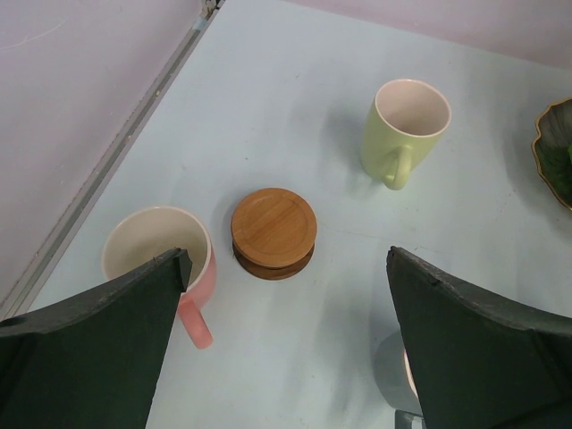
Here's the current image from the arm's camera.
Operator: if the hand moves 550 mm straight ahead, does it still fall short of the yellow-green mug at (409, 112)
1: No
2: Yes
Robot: 1
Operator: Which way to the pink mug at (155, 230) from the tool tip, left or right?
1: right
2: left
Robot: 2
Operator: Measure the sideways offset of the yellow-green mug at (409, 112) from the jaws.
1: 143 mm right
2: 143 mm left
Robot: 1
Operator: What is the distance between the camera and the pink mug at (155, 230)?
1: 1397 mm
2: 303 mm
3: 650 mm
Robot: 2
